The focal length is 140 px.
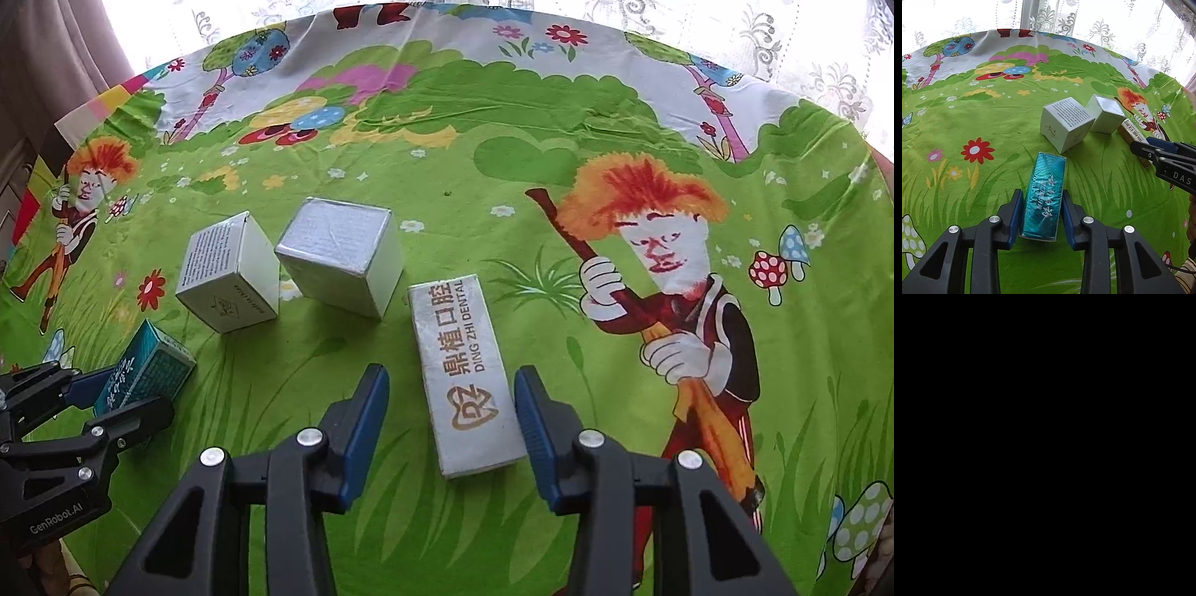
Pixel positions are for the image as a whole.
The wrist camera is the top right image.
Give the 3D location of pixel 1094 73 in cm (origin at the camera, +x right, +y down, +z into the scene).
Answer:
(11.6, -18.5, 30.2)

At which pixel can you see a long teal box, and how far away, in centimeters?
[1045, 194], 9.8 centimeters

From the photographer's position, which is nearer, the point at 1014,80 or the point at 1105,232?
the point at 1105,232

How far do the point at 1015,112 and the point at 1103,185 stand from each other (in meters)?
0.145

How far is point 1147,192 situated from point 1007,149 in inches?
7.55

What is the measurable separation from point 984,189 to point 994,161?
0.032 m

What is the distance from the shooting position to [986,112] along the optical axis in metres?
0.175

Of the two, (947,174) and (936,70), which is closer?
(947,174)

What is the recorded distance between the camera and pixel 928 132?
14.0cm

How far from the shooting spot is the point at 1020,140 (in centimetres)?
15.8

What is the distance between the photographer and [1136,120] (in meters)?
0.237

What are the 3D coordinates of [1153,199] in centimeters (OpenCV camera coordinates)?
(15.0, 7.0, 14.6)

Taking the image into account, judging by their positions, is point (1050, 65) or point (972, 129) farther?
point (1050, 65)

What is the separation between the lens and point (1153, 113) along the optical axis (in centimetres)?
28.1

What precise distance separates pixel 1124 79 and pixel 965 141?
41.5 centimetres

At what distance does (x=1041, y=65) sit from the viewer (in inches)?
10.98

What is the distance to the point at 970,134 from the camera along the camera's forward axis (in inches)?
5.93

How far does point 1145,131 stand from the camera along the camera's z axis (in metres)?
0.226
